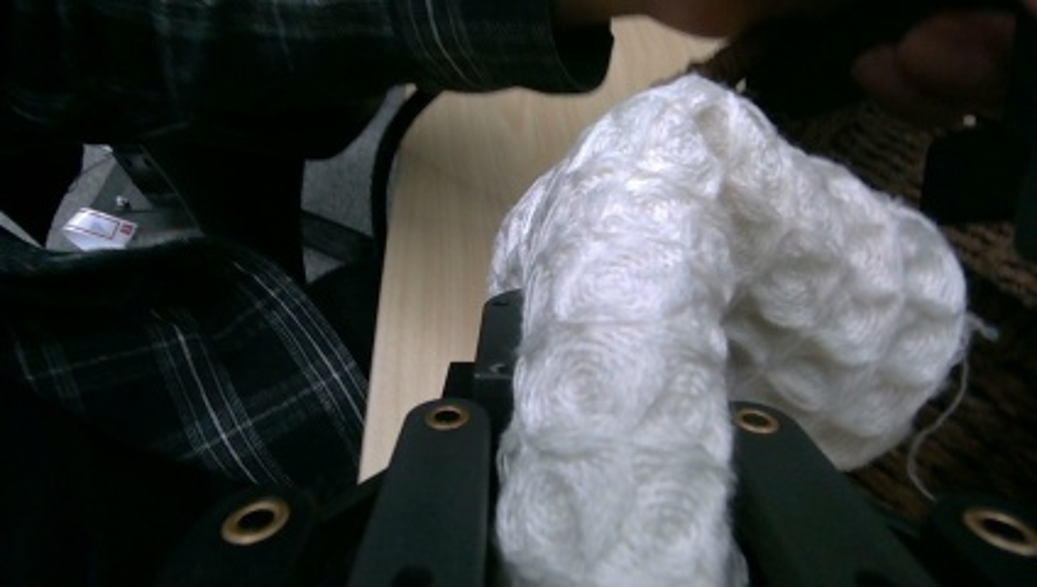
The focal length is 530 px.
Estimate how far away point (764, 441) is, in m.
0.070
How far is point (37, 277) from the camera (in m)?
0.212
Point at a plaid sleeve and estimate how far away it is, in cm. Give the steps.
Position in the image: (169, 338)
Edge pixels: (167, 455), (192, 241)
Span in the image = √((192 - 167)² + (455 - 241)²) = 215 px
Actual span ≈ 9.0 cm
Depth = focal length · actual span / span in the image = 530 · 9.0 / 215 = 22.2 cm
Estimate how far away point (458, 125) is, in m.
0.316
